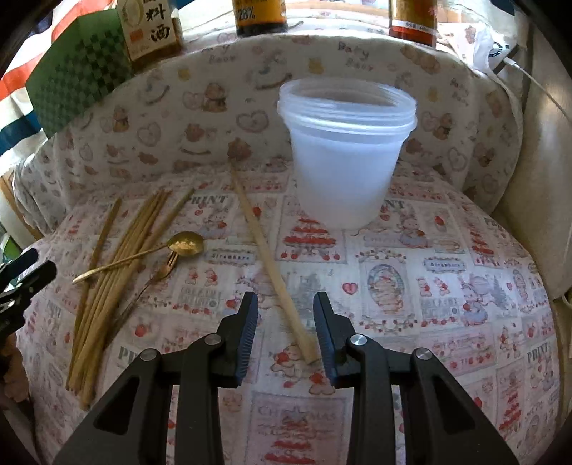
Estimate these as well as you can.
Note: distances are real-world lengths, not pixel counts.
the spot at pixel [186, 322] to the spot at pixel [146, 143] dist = 22.8 centimeters
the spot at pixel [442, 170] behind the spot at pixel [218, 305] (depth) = 8.4 centimeters
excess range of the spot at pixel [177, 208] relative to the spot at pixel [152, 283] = 5.2 centimeters
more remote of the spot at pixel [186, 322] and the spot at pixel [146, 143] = the spot at pixel [146, 143]
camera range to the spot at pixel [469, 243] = 15.5 centimeters
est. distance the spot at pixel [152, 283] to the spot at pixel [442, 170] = 35.1 centimeters
